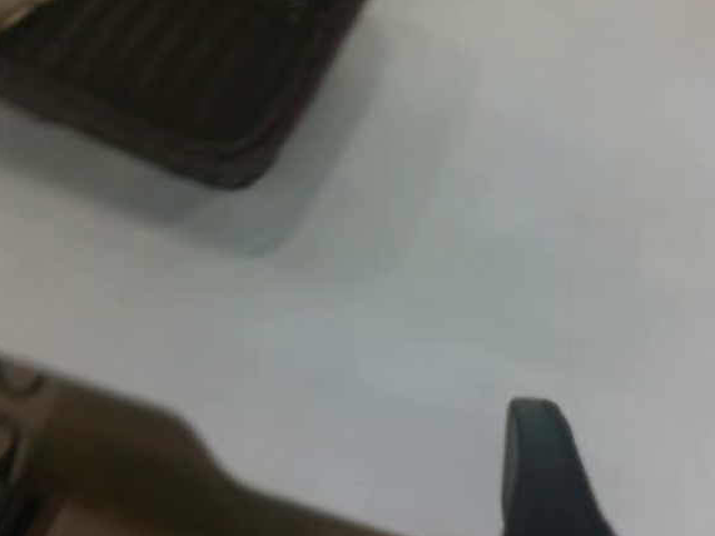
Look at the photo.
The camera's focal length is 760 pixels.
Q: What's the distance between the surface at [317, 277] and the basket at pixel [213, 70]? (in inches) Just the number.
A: 6.2
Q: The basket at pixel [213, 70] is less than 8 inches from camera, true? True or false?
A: False.
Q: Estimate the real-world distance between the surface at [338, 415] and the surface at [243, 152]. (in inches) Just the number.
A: 6.0
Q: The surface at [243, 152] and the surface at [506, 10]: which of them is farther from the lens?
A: surface at [506, 10]
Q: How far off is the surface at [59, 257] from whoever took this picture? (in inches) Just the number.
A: 18.0
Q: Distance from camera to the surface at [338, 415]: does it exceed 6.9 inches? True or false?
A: True.
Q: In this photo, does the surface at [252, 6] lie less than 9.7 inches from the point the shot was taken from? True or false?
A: False.
